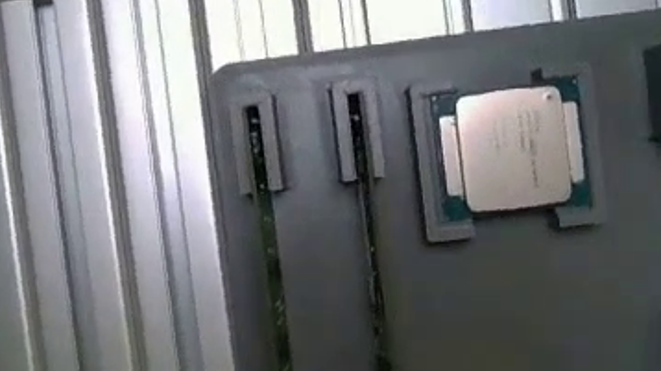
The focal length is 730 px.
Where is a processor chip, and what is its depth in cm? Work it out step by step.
Pixel: (516, 141)
Opposite edges: (510, 89), (524, 208)
Span in the image = sqrt((524 - 510)^2 + (208 - 89)^2) = 120 px
Actual span: about 4.2 cm
Distance from the camera = focal length * actual span / span in the image = 730 * 4.2 / 120 = 25.6 cm
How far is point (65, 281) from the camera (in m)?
0.286
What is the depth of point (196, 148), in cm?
28.3
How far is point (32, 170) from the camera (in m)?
0.287
